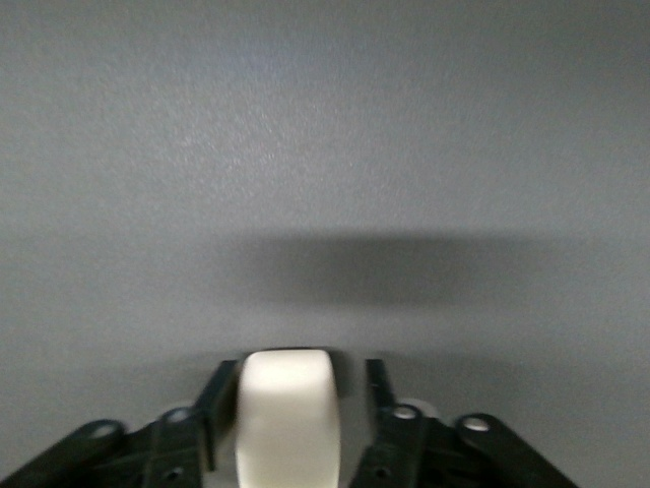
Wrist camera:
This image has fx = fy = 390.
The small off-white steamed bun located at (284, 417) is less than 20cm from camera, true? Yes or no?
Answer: Yes.
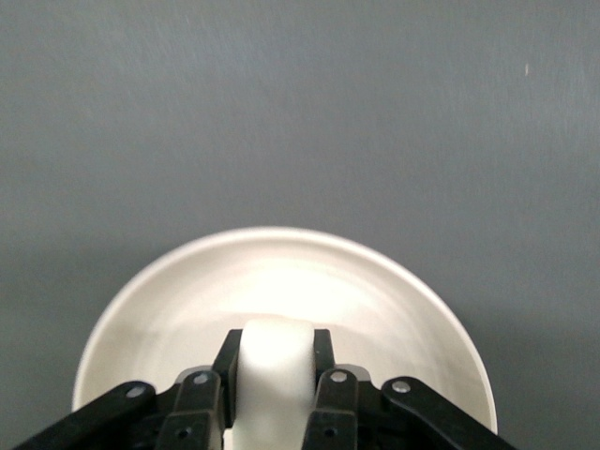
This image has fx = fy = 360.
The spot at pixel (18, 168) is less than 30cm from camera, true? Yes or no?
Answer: Yes.
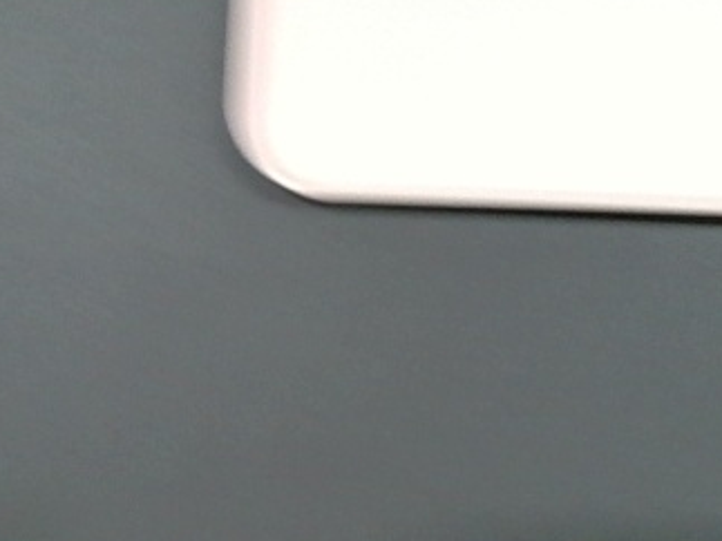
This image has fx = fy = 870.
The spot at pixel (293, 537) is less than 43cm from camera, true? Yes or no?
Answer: Yes.
